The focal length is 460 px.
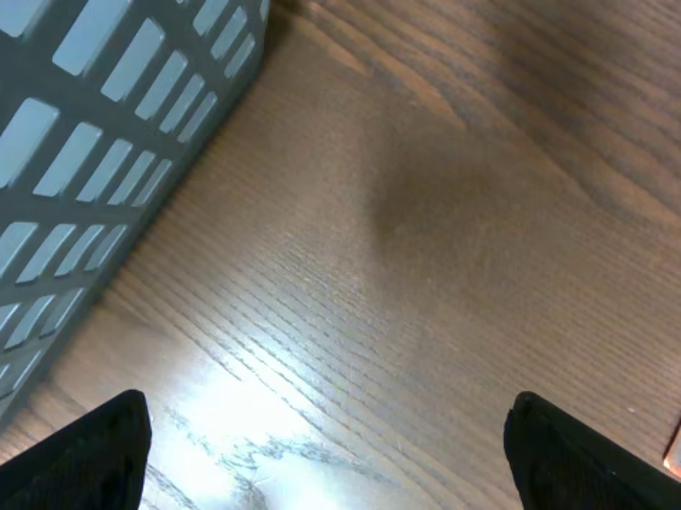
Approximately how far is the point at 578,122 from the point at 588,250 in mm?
68

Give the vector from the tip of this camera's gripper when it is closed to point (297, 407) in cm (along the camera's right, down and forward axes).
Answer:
(-1.9, 5.0, 15.9)

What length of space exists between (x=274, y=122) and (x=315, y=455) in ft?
0.61

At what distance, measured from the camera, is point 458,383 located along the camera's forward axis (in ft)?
0.82

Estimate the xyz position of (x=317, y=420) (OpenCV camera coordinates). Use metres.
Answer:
(-0.013, 0.091, 0.253)

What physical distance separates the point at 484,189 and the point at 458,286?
0.05 meters

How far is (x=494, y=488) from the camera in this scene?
24.6 centimetres

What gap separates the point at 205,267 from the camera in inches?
10.17

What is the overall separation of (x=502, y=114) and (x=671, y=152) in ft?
0.29

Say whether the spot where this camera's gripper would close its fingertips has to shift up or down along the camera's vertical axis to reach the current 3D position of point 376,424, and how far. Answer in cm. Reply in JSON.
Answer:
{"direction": "down", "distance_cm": 5.8}

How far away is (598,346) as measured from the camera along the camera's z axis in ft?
0.81

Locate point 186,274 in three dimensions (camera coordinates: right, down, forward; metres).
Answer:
(-0.088, 0.011, 0.259)

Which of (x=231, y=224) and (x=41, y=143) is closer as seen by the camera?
(x=41, y=143)

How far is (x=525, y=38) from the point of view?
0.25 metres

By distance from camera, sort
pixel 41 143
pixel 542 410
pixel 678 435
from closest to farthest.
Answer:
pixel 542 410
pixel 41 143
pixel 678 435

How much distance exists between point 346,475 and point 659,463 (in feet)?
0.53

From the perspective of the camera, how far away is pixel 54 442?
70mm

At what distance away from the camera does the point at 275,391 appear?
255mm

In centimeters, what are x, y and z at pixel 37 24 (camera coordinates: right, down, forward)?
(-6.7, -5.1, 9.9)

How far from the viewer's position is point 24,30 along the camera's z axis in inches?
3.80

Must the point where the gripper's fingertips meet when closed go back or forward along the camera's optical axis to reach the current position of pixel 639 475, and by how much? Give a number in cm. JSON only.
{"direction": "back", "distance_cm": 3.3}

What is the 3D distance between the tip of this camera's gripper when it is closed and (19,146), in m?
0.10

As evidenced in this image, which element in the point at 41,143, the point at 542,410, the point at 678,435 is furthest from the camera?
the point at 678,435

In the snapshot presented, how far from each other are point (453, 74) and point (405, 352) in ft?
0.51

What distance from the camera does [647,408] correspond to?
0.24m

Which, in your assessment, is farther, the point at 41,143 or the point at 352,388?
the point at 352,388
